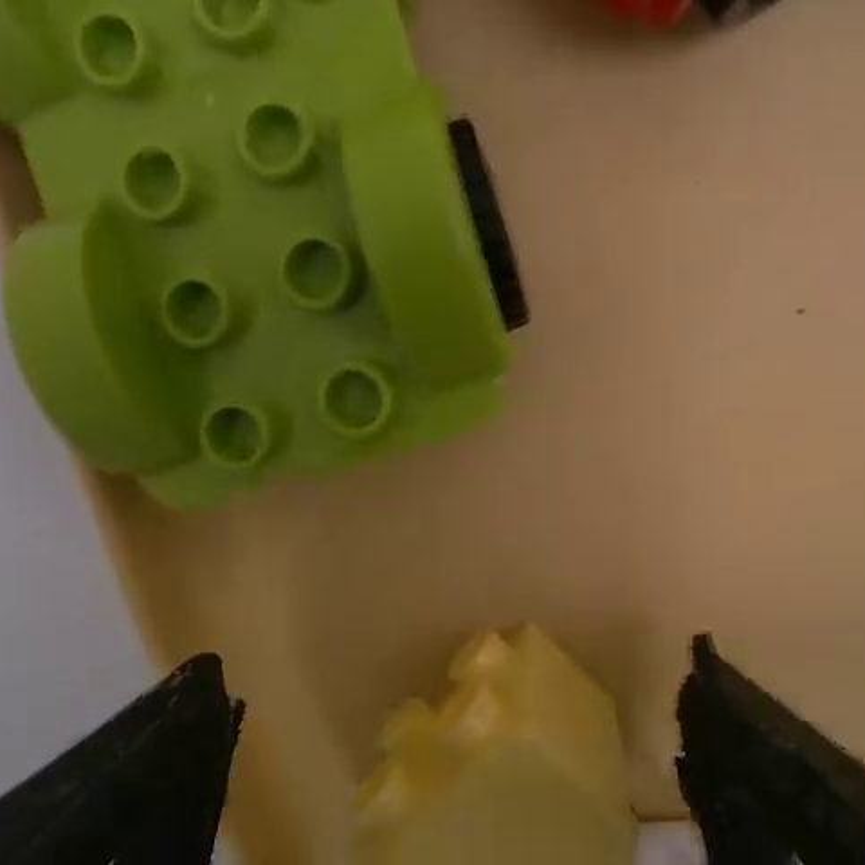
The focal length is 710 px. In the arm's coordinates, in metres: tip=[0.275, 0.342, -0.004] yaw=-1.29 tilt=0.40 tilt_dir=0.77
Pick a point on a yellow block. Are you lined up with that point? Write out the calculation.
Yellow block: at (519, 766)
Where the gripper would land: (460, 668)
Offset right in the image: about 0.010 m
Offset up in the image: about -0.007 m
Image right, in the arm's axes = (cos(yaw), sin(yaw)) = (cos(-1.29), sin(-1.29)) = (0.277, -0.961)
Image up, in the arm's axes = (-sin(yaw), cos(yaw)) = (0.961, 0.277)
Move = offset right * image right + offset up * image up = 0.010 * (0.277, -0.961) + (-0.007) * (0.961, 0.277) = (-0.004, -0.012) m
Goal = tip + move = (0.275, 0.342) + (-0.004, -0.012) = (0.271, 0.330) m
Distance to move = sqrt((-0.004)^2 + (-0.012)^2) = 0.013 m
Lined up (within 0.02 m)? 0.013 < 0.02, so yes
